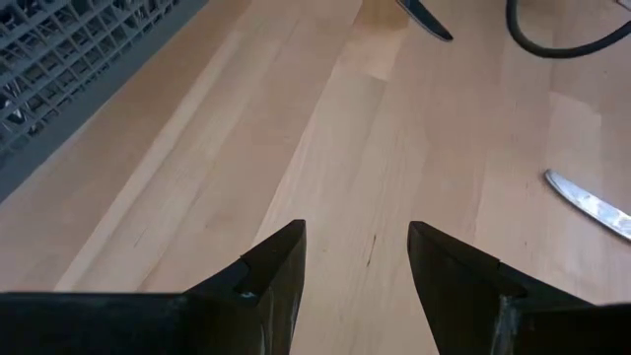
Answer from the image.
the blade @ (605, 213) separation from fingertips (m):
0.238
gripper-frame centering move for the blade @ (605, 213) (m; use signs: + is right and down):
(0.203, 0.047)
